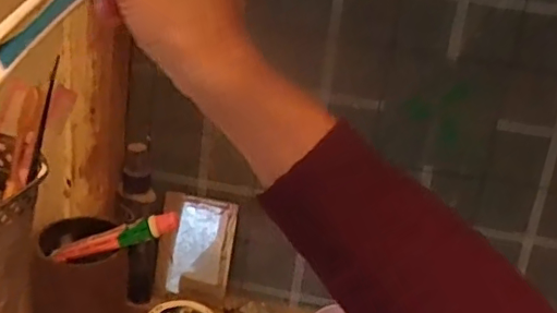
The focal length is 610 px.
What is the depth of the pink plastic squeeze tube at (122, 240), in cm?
57.5
